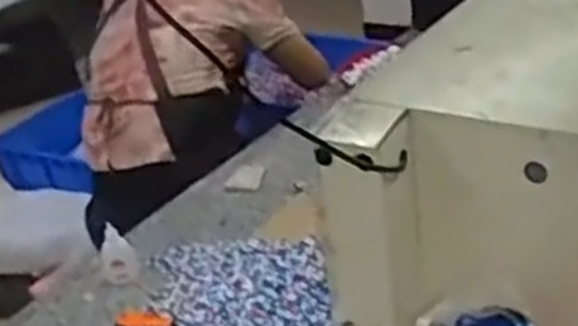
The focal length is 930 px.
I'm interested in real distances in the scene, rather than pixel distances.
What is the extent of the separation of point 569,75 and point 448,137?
40.2 cm

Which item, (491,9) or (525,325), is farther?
(491,9)

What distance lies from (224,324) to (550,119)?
47.6 centimetres

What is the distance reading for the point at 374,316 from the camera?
3.557 ft

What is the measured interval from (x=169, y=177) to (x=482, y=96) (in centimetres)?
100.4

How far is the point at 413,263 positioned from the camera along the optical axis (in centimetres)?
105.7

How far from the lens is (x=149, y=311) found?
126.9cm

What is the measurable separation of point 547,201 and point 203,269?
520mm

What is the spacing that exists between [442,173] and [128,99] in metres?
0.97

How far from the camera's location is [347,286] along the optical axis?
42.56 inches

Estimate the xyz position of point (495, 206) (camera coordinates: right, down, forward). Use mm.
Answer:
(224, 47, 994)

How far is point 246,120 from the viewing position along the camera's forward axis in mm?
1909

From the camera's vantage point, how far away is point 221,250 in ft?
4.39

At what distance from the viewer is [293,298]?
115.8 cm

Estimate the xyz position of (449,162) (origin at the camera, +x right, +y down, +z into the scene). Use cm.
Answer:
(17.3, -0.1, 99.4)

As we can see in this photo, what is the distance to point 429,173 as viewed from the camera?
1.00 meters

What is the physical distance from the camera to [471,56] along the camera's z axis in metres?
1.07

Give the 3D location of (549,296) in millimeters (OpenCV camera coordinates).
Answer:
(295, 151, 1023)

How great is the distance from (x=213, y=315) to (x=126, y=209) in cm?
76.4
